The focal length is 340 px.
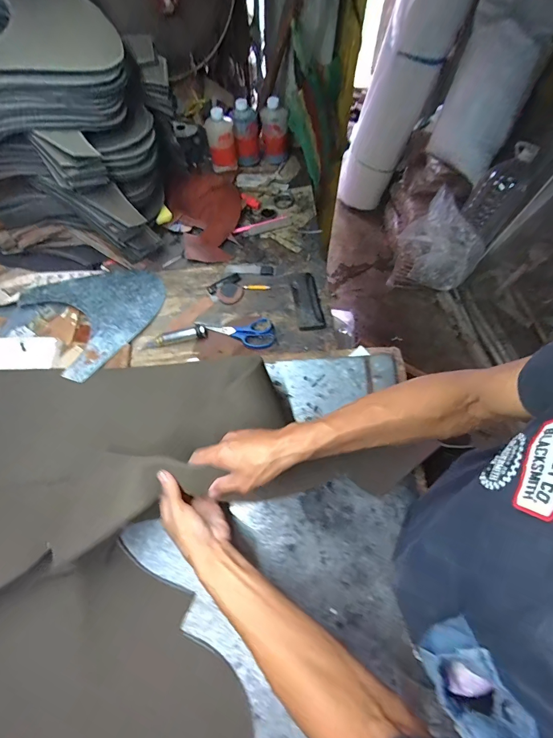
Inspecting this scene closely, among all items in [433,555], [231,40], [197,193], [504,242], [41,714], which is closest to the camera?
[433,555]

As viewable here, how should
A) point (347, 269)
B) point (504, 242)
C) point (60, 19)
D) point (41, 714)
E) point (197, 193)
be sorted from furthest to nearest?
point (347, 269) → point (504, 242) → point (197, 193) → point (60, 19) → point (41, 714)

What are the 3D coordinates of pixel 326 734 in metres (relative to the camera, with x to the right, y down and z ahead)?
(0.043, 0.311, 0.292)

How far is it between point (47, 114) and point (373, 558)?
0.90 m

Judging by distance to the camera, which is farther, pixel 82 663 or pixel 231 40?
pixel 231 40

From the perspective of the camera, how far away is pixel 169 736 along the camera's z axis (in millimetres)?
471

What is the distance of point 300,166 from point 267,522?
3.066 feet

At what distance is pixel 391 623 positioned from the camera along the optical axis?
0.47m

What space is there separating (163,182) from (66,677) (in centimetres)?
96.9

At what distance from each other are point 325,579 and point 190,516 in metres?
0.23

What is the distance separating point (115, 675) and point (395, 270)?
1.78 m

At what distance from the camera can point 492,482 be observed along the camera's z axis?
0.30 m

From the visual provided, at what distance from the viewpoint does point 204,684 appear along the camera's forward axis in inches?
20.03

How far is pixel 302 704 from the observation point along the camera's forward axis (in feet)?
1.02

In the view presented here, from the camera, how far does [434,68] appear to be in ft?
4.95

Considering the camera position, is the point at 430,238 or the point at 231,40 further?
the point at 430,238

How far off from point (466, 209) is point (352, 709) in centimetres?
170.9

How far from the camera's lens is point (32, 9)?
0.57 m

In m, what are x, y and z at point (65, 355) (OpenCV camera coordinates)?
(-0.423, -0.027, 0.686)

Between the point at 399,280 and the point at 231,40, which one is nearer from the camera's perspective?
the point at 231,40

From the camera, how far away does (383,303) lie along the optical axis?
1.75 m

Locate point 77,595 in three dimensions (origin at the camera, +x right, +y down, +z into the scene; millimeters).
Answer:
(-308, 351, 530)

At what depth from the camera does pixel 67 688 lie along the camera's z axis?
0.48 metres
